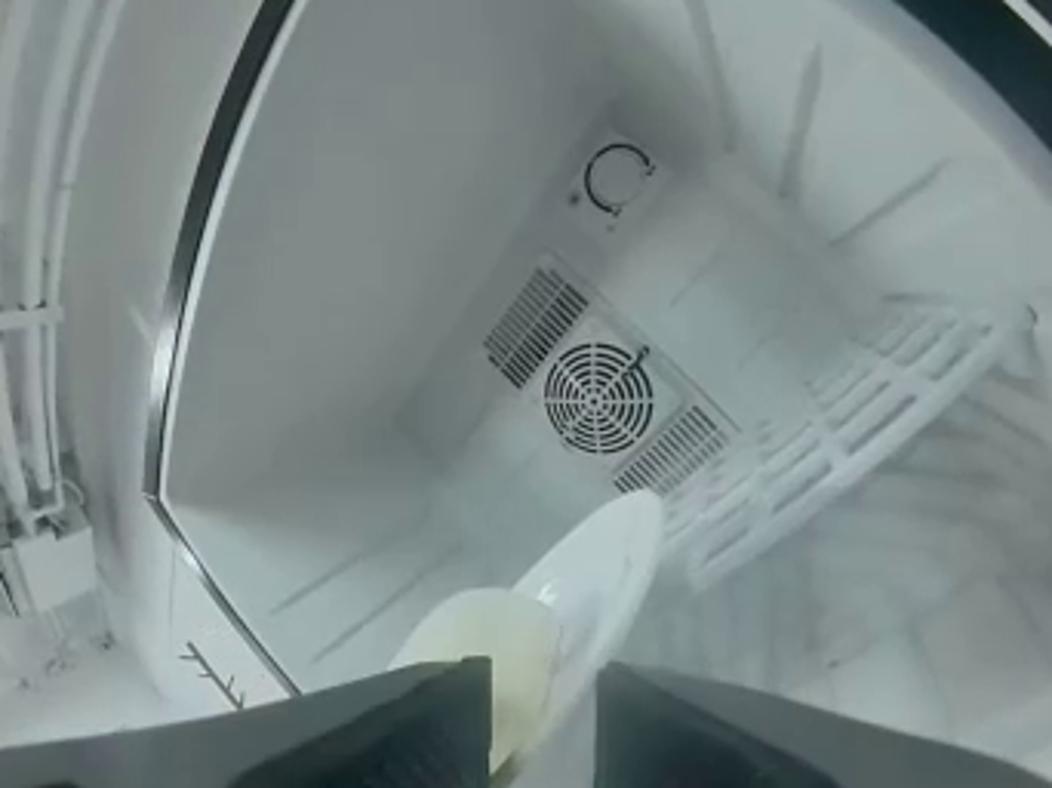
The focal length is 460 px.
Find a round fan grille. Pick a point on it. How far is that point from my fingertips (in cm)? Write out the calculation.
Where the fingertips would meet: pixel (520, 650), depth ~ 10.7 cm
Round fan grille: pixel (598, 386), depth ~ 31.6 cm
Forward = object depth - fingertip depth = 31.6 - 10.7 = 20.9 cm
Right of the fingertips ~ 4.1 cm
Down from the fingertips ~ -8.5 cm
Total distance = sqrt(forward**2 + right**2 + down**2) = sqrt(20.9**2 + 4.1**2 + (-8.5)**2) = 22.9 cm
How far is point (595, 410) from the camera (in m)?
0.322
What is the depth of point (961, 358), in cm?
11.1
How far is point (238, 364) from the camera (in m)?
0.223
